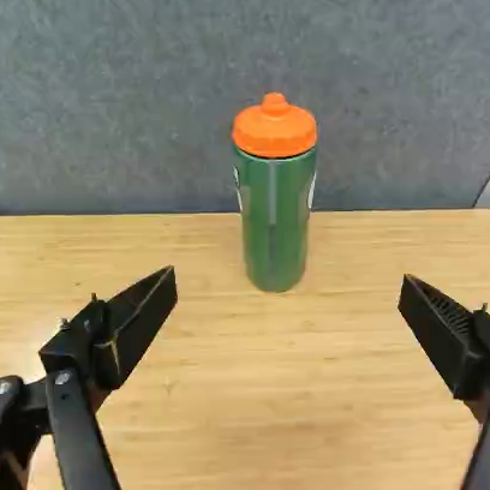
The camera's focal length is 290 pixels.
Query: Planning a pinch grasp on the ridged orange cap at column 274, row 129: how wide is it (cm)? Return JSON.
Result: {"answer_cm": 6.4}
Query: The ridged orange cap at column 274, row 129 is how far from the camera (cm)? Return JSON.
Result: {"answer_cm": 21.6}
